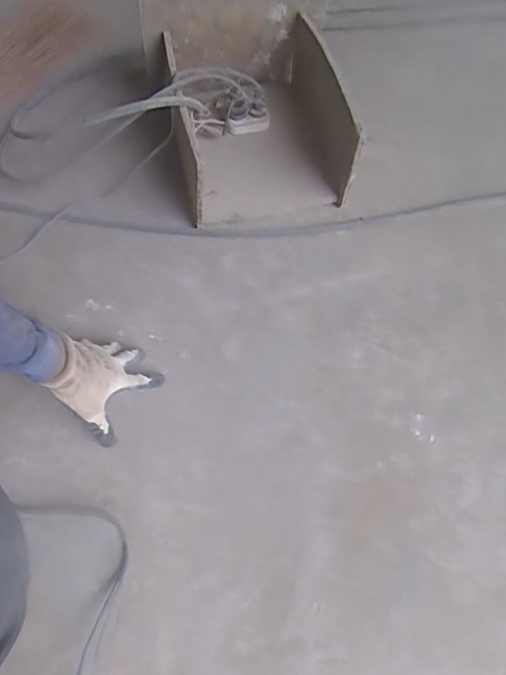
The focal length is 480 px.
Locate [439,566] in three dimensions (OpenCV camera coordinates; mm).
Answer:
(211, 260, 561)

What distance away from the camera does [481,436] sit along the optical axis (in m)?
0.637

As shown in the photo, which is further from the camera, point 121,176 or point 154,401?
point 121,176

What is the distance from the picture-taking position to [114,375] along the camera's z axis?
0.579 metres

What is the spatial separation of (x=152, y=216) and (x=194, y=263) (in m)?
0.126

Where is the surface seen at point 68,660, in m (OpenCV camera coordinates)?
(-0.196, 0.343, 0.492)

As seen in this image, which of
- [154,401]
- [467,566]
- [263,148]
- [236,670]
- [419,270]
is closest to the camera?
[236,670]

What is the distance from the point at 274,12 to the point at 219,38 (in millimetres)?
112

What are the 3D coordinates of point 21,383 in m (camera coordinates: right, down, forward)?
(-0.329, 0.066, 0.652)

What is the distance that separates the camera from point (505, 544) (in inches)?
22.58

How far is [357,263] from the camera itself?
2.510ft

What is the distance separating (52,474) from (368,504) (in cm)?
40.2

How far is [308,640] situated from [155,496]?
23.1 cm

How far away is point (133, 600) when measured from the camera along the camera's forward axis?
522 millimetres

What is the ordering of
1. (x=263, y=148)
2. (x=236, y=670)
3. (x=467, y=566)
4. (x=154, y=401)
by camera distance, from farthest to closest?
(x=263, y=148), (x=154, y=401), (x=467, y=566), (x=236, y=670)

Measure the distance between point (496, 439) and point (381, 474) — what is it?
15.7 cm

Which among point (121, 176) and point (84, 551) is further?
point (121, 176)

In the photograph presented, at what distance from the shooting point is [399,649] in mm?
513

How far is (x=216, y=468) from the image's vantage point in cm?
60.8

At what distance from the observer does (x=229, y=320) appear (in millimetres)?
724

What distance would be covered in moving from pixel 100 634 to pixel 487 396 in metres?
0.561

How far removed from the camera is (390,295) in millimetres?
744

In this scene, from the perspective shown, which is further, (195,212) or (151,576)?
(195,212)
